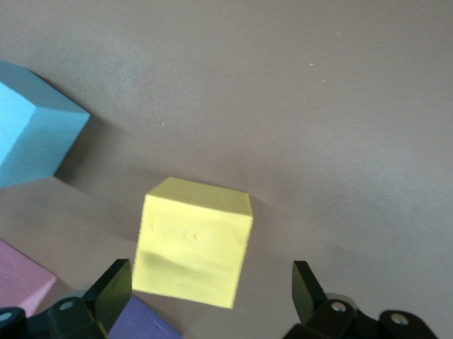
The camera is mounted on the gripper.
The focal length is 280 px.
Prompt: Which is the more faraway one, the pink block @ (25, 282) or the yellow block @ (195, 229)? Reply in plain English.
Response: Looks like the pink block.

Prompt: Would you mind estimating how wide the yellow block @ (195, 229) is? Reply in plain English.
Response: Around 6.1 centimetres, I'd say.

